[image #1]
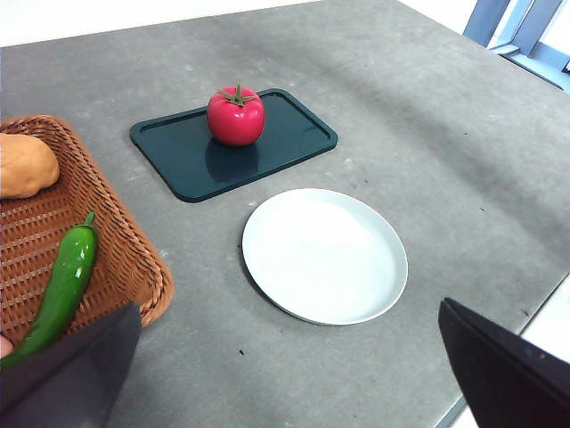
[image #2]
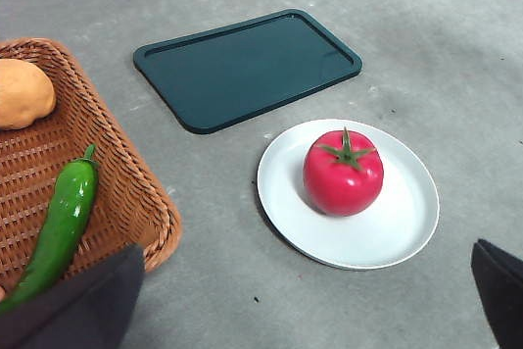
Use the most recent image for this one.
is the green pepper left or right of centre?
left

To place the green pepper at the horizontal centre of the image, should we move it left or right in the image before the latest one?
right

